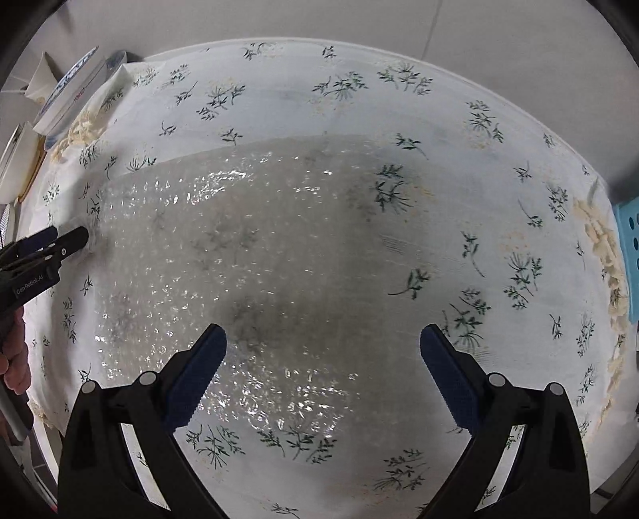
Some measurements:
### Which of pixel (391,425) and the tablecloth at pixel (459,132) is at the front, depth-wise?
Pixel (391,425)

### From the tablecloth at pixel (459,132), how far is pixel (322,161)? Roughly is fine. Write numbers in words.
Eleven centimetres

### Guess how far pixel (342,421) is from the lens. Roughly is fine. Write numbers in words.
Twelve centimetres

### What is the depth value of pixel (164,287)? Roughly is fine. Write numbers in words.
Fourteen centimetres

